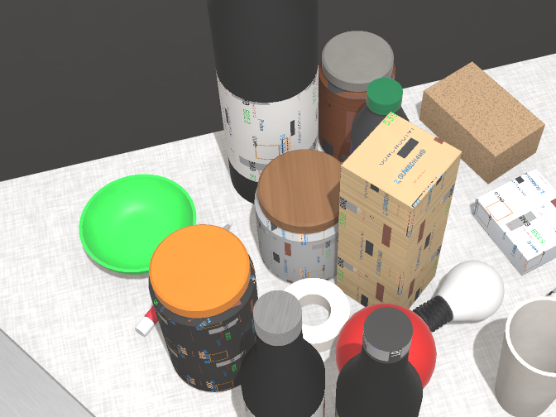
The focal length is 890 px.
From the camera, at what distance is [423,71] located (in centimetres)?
150.0

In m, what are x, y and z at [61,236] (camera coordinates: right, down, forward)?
(-0.207, 0.027, 0.862)

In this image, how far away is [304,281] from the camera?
2.632 feet

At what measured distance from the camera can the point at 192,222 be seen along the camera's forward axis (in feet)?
2.74

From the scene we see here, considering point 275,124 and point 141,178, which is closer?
point 275,124

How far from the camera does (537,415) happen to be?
740mm

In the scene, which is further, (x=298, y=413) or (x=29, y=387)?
(x=29, y=387)

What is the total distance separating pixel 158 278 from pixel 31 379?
0.19 meters

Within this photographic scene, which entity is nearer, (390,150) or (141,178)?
(390,150)

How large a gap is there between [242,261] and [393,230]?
0.12 meters

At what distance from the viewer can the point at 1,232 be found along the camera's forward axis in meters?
0.87

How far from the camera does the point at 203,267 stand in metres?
0.66

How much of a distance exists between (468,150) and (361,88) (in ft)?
0.47

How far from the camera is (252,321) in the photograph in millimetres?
703

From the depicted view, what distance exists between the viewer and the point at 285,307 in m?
0.55

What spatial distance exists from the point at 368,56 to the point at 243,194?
0.18 metres

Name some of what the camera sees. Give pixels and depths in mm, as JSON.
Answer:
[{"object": "box", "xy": [394, 213], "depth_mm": 660}, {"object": "bowl", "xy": [133, 221], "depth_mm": 864}, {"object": "bottle", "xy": [281, 363], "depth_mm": 575}]

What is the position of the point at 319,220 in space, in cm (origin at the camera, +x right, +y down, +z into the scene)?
(3.5, 1.0, 74.2)
